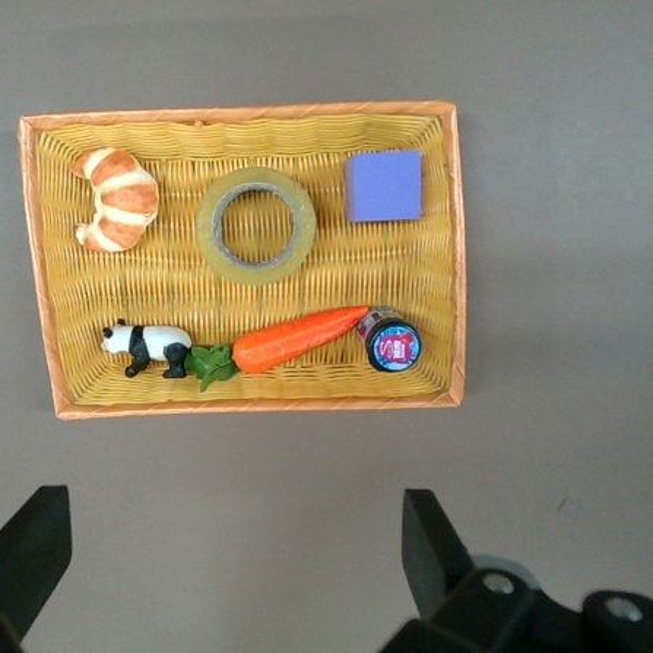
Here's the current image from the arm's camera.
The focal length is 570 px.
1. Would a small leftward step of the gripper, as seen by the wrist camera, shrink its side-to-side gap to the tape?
yes
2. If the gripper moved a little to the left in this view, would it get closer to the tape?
yes
